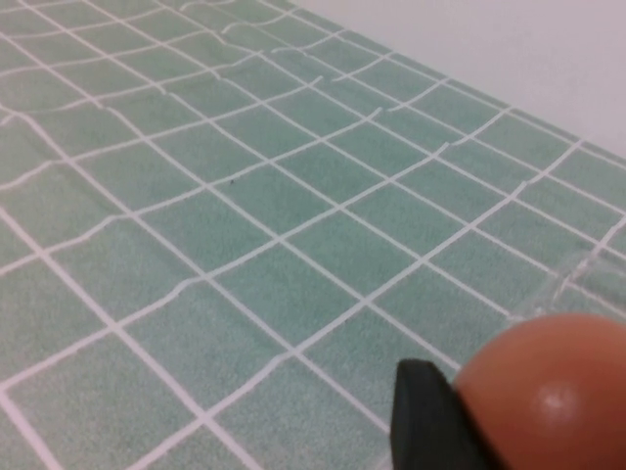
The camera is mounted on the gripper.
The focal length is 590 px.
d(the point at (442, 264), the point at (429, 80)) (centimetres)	19
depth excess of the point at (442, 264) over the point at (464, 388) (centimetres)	15
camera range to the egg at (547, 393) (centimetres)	9
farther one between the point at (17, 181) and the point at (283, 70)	point at (283, 70)
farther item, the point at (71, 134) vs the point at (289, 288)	point at (71, 134)
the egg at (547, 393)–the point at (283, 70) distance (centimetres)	32
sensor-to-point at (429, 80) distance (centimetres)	40
